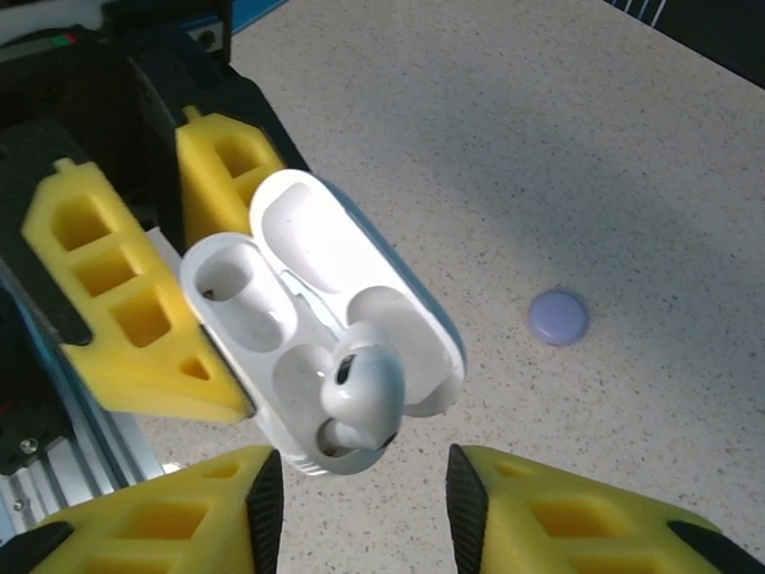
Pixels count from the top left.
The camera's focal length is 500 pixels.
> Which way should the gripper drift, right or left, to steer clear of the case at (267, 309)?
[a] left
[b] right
b
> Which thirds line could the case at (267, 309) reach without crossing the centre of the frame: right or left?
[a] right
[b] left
b
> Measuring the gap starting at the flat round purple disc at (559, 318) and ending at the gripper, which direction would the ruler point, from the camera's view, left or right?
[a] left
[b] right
a
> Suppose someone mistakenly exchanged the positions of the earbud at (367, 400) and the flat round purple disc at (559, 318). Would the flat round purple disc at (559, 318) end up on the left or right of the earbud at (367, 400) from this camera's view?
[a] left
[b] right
a
